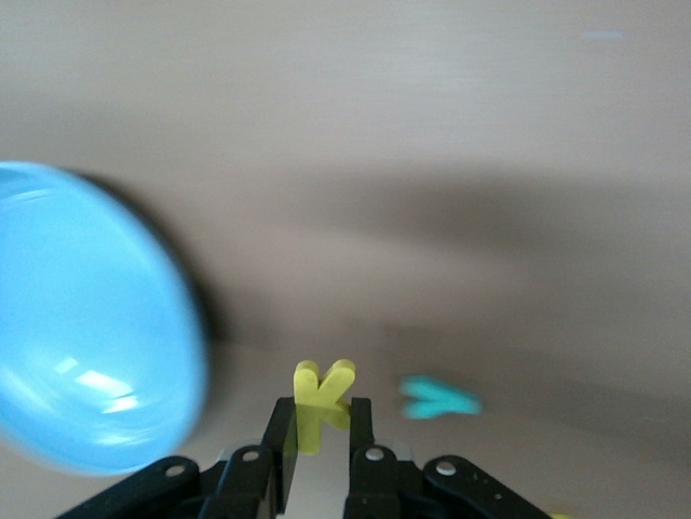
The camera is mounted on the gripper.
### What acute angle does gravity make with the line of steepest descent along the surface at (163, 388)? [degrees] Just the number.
72

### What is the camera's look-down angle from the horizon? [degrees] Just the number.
69

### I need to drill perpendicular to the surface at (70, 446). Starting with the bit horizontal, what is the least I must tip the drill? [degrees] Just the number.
60

